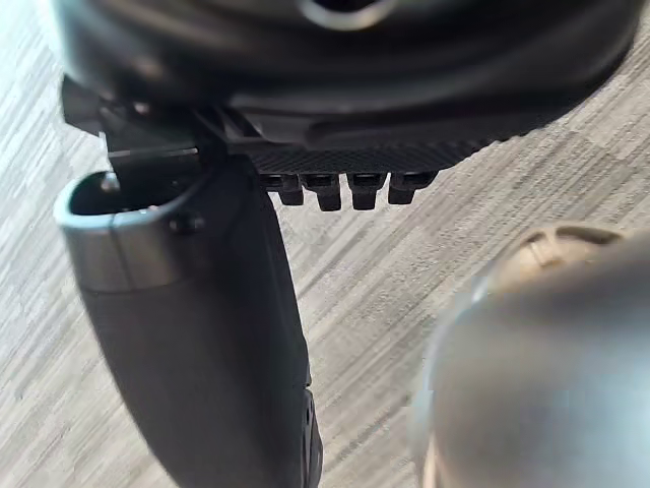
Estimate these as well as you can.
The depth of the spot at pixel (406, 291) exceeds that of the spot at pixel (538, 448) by 44 centimeters.
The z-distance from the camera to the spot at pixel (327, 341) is 62 centimeters.
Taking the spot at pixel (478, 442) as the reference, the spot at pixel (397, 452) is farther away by 38 centimeters.
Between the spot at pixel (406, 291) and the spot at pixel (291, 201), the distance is 47 centimeters.
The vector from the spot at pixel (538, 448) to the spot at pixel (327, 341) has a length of 51 centimeters.
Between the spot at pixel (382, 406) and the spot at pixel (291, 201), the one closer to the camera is the spot at pixel (291, 201).
